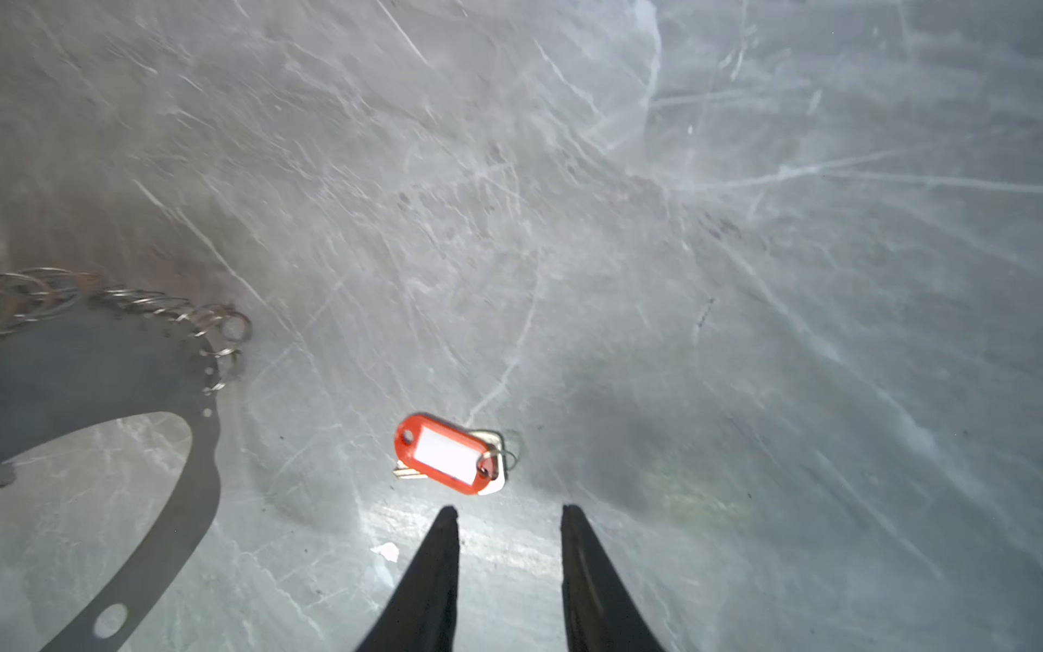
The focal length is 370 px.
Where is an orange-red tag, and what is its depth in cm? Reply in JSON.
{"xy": [436, 449], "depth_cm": 16.5}
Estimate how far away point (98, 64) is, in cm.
24.0
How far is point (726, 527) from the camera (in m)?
0.142
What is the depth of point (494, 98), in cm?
18.2
